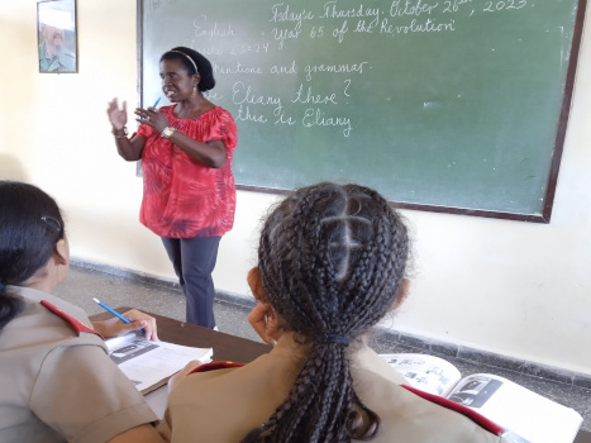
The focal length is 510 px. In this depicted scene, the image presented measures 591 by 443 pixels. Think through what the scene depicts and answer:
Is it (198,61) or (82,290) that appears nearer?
(198,61)

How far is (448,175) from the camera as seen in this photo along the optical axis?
2.50m

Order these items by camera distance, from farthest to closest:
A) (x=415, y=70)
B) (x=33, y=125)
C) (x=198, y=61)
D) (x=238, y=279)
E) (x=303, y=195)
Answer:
1. (x=33, y=125)
2. (x=238, y=279)
3. (x=415, y=70)
4. (x=198, y=61)
5. (x=303, y=195)

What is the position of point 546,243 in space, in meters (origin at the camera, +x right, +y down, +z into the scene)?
(1.13, 0.10, 2.34)

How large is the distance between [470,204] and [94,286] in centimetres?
252

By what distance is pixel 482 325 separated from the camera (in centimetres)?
254

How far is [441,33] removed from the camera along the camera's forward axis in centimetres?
241

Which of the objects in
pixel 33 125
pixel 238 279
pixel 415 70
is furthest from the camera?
pixel 33 125

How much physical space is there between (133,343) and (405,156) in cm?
182

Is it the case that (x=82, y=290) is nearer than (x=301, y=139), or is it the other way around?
(x=301, y=139)

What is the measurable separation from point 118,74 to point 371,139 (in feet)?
6.22

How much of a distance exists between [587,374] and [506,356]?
0.33 meters

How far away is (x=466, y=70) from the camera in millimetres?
2387

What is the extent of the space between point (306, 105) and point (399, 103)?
0.52 meters

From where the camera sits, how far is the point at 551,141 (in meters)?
2.26

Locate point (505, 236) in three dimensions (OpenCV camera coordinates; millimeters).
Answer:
(979, 68, 2423)

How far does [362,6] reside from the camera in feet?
8.46

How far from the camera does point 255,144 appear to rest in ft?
9.96

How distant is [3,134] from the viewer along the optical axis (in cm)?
417

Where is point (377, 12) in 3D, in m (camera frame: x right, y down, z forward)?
(0.40, -1.03, 2.54)

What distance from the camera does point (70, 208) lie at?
3.93 metres

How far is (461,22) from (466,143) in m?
0.55

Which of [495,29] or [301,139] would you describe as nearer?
[495,29]
